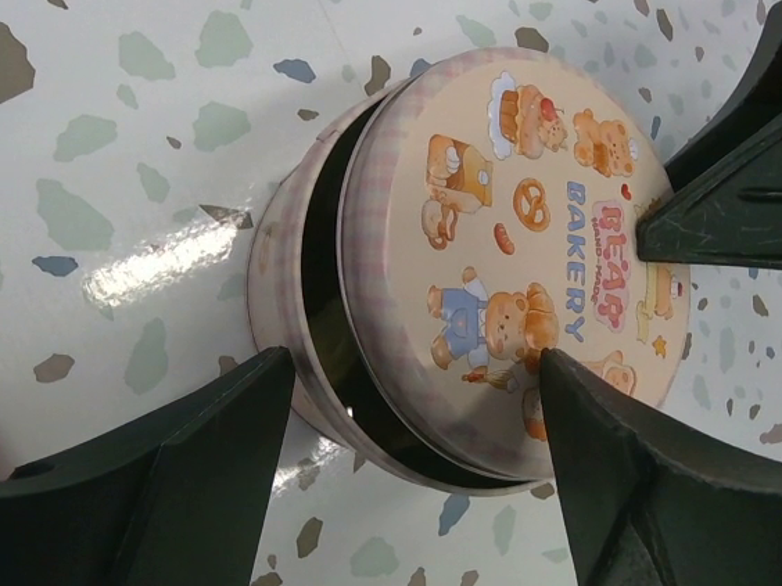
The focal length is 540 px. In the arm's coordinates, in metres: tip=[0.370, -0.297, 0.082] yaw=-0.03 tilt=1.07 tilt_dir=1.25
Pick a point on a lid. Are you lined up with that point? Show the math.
Lid: at (505, 238)
Spot straight below the gripper: (414, 359)
Error right in the image ≈ 0.022 m
Error up in the image ≈ 0.034 m
Image right, in the arm's axes = (cos(yaw), sin(yaw)) = (cos(-0.03), sin(-0.03)) = (1.000, -0.030)
Image up, in the arm's axes = (-sin(yaw), cos(yaw)) = (0.030, 1.000)
Move = error right × image right + error up × image up = 0.022 × (1.000, -0.030) + 0.034 × (0.030, 1.000) = (0.023, 0.033) m
Target = tip + move = (0.370, -0.297) + (0.023, 0.033) = (0.393, -0.264) m
Distance to move = √(0.023² + 0.033²) = 0.040 m
Lined up (within 0.02 m)? 0.040 ≥ 0.02, so no
